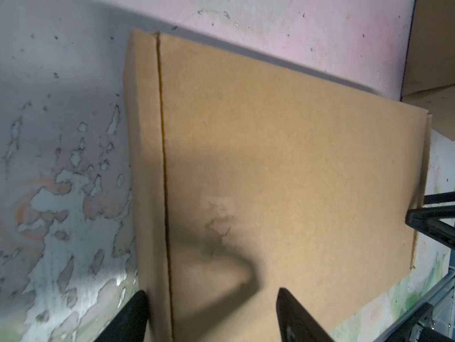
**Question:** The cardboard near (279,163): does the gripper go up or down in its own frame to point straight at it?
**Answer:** up

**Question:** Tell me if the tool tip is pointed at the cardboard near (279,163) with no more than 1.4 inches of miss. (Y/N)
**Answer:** N

